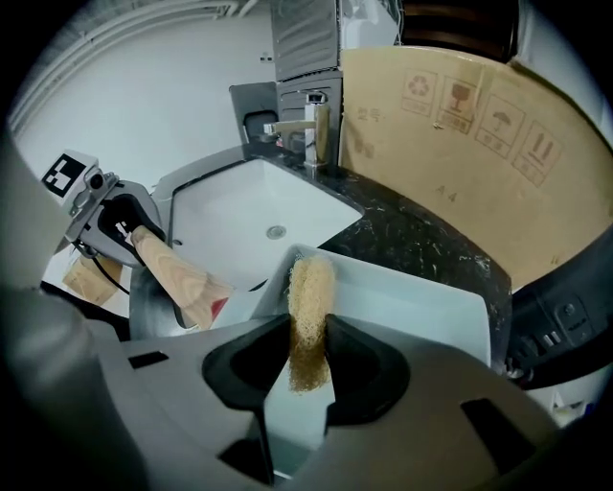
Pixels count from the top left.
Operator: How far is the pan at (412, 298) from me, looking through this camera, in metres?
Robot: approximately 0.117 metres
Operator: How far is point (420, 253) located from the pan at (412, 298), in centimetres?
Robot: approximately 8.2 centimetres
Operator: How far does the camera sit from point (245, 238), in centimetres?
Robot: approximately 33.7 centimetres
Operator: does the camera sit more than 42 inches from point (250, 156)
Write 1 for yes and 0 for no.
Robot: 0
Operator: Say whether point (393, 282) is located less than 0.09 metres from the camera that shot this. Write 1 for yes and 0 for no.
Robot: 0
